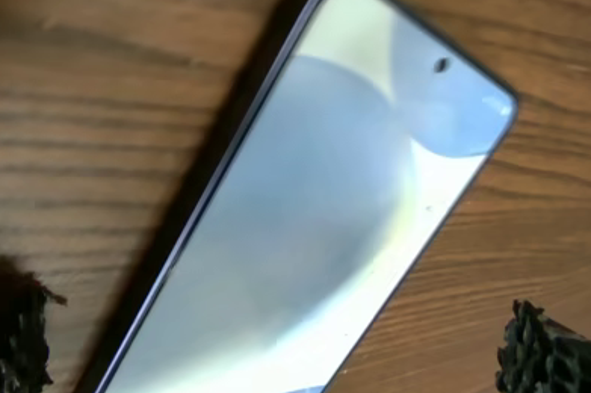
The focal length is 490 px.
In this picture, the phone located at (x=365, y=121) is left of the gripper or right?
right
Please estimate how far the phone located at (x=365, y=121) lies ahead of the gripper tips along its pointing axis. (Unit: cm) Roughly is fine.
3 cm
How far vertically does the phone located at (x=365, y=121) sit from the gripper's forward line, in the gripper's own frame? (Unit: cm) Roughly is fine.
3 cm up
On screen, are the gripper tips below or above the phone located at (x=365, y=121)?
below
